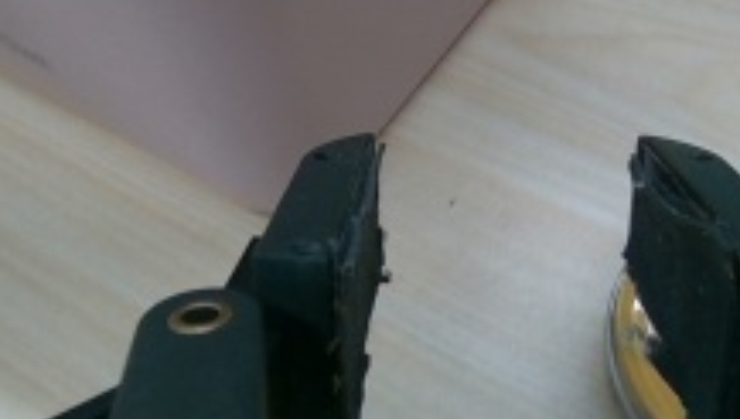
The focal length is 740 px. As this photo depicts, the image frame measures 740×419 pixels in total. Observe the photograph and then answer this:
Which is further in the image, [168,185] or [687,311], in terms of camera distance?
[168,185]

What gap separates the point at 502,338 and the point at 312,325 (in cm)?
12.1

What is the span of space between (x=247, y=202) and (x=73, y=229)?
0.171ft

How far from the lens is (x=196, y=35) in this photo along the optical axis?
156 mm

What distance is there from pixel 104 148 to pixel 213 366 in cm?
18.8

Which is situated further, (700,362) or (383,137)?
(383,137)

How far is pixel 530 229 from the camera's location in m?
0.204

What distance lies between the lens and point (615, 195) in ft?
0.674

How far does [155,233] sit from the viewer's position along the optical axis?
219 millimetres

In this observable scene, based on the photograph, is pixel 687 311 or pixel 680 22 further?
pixel 680 22

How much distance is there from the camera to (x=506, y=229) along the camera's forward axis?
0.671ft

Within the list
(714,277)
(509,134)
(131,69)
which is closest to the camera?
(714,277)

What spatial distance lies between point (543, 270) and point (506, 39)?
86mm

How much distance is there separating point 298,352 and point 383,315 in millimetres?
120

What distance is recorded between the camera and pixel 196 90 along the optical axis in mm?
173

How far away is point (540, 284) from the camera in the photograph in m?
0.195

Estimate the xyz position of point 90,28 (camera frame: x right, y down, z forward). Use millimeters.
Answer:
(-64, -42, 175)

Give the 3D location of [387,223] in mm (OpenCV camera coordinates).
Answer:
(5, 4, 211)

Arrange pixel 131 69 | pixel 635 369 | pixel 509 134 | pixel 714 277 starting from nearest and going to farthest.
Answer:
pixel 714 277 < pixel 635 369 < pixel 131 69 < pixel 509 134

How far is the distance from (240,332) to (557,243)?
146mm

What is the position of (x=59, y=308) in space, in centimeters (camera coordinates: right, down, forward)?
(-8.2, 2.6, 21.0)

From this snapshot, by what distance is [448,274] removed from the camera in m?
0.200

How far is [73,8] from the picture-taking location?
6.71 inches
